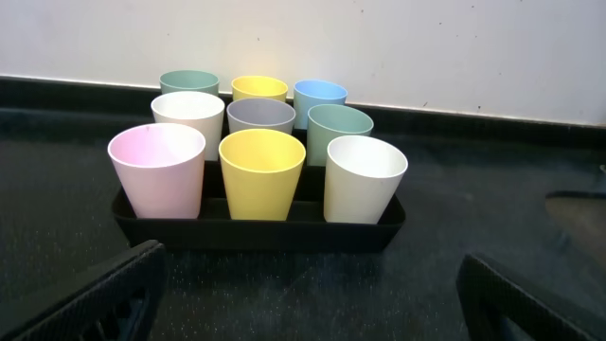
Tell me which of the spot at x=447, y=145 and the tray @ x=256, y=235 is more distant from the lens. The spot at x=447, y=145 sits farther back.
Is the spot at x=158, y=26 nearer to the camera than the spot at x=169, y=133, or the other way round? It looks like the spot at x=169, y=133 is nearer.
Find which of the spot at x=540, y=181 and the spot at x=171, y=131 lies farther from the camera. The spot at x=540, y=181 is the more distant one.
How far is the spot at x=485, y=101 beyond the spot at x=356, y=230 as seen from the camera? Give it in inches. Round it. The spot at x=485, y=101 is farther by 9 inches.
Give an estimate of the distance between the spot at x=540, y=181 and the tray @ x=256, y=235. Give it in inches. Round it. Roughly 18 inches.
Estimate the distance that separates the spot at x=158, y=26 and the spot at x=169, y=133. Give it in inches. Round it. My estimate is 9 inches.
